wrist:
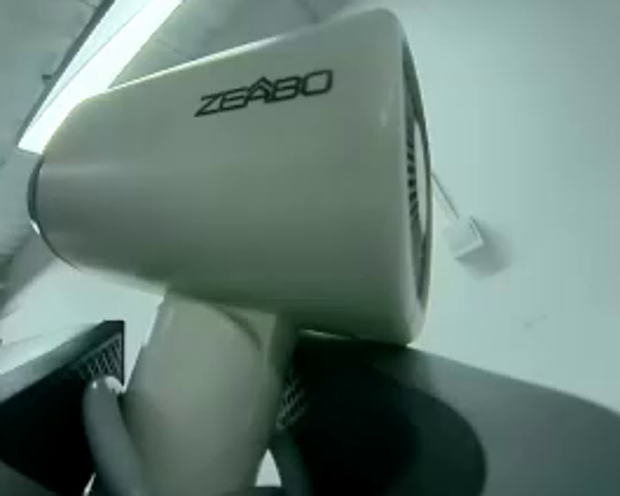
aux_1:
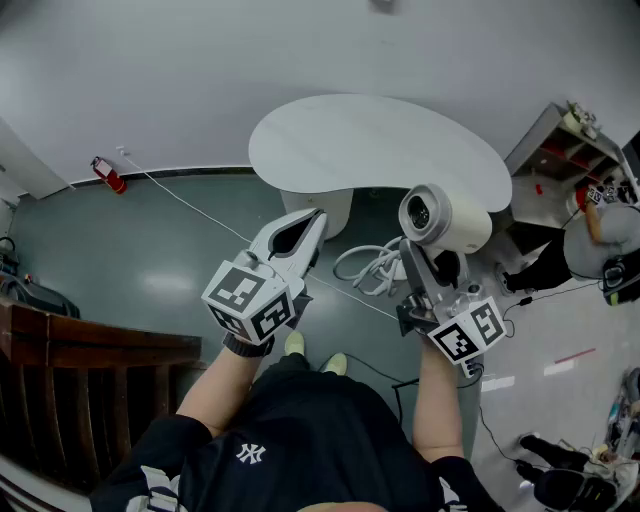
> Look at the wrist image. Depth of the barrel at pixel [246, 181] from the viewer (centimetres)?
about 8.1 cm
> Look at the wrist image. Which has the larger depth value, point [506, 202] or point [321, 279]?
point [506, 202]
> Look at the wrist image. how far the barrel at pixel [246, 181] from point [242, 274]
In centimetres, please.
about 2.4 cm
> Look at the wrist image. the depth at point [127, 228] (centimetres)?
about 9.1 cm
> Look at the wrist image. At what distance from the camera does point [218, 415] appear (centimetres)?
about 9.0 cm
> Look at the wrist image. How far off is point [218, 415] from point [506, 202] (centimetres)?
about 72.7 cm
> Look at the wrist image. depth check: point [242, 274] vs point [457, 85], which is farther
point [457, 85]
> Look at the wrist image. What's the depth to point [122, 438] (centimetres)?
about 8.1 cm
